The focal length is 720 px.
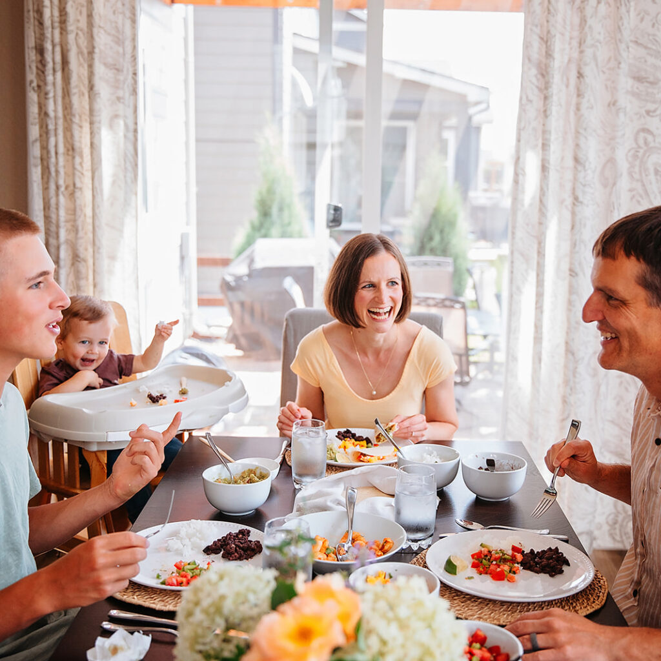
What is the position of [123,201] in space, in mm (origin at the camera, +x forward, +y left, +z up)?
(3414, 979, 612)

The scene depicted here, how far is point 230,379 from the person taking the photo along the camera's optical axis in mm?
2656

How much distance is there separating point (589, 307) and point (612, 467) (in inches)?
18.1

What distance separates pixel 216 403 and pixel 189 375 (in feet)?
1.17

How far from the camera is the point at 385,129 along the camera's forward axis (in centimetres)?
355

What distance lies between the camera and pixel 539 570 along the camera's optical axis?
1271mm

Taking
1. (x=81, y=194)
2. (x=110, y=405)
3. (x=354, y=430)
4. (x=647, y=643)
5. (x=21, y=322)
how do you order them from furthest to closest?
(x=81, y=194), (x=110, y=405), (x=354, y=430), (x=21, y=322), (x=647, y=643)

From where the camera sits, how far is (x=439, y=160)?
3.57 meters

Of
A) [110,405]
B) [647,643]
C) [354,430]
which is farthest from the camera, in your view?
[110,405]

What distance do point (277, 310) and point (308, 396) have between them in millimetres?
1435

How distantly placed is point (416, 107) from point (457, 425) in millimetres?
1892

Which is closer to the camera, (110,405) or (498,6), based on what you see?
(110,405)

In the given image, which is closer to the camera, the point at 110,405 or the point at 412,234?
the point at 110,405

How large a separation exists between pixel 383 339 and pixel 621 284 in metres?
1.09

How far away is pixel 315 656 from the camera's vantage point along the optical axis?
572 millimetres

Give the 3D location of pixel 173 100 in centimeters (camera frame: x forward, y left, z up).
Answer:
(370, 80, 118)

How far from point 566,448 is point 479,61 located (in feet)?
7.85

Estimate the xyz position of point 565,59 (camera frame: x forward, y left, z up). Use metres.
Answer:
(3.09, -1.01, 1.16)

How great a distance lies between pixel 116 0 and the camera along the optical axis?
3.23 m

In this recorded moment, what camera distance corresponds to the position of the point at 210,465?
178 centimetres

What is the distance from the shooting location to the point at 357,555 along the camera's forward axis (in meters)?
1.23

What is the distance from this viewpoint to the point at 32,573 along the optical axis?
1283 millimetres

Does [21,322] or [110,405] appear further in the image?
[110,405]
